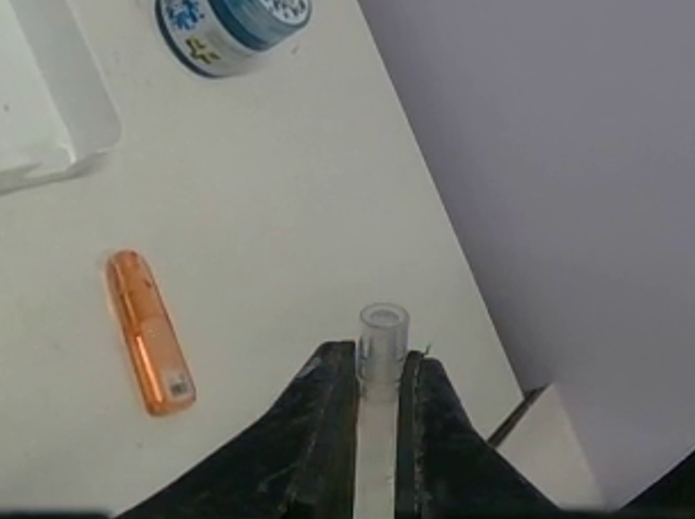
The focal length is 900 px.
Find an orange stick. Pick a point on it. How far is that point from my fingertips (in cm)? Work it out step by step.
Where the fingertips would meet: at (378, 372), depth ~ 14.9 cm
Orange stick: at (149, 331), depth ~ 44.2 cm
Ahead = object depth - fingertip depth = 44.2 - 14.9 = 29.3 cm
Right of the fingertips ~ -12.5 cm
Down from the fingertips ~ 1.2 cm
Distance = sqrt(ahead**2 + right**2 + down**2) = sqrt(29.3**2 + (-12.5)**2 + 1.2**2) = 31.9 cm
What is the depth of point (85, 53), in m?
0.436
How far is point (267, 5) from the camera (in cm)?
51.3
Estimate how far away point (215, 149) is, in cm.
54.4
